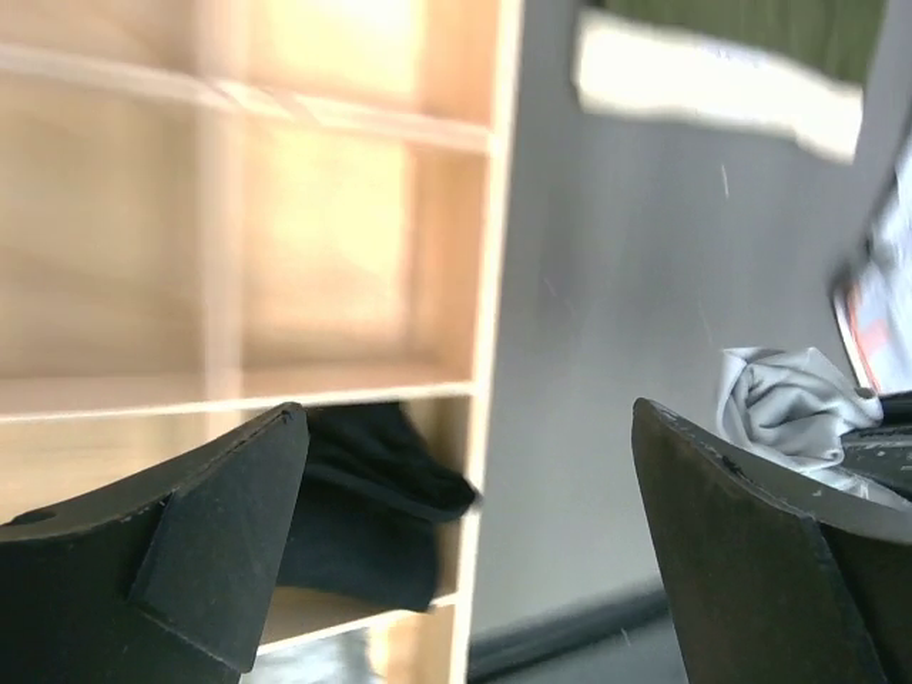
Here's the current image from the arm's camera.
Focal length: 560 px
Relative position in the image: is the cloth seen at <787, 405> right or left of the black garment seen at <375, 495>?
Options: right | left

right

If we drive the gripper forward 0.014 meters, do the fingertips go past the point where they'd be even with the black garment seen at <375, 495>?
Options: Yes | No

No

